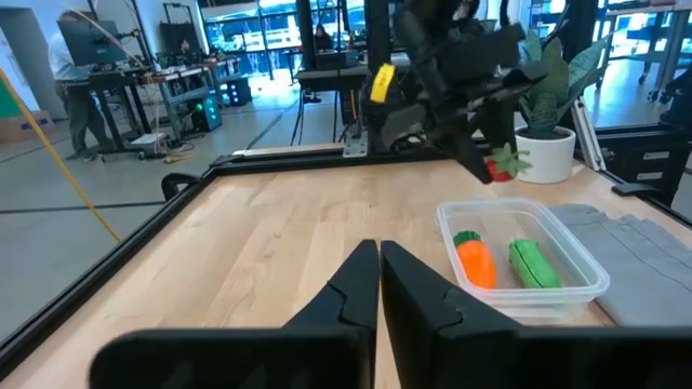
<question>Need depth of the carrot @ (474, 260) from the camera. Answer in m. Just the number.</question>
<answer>0.343</answer>
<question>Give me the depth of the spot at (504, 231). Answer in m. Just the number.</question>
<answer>0.444</answer>
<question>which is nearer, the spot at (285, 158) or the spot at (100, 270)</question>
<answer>spot at (100, 270)</answer>
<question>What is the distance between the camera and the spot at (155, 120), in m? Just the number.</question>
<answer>4.430</answer>
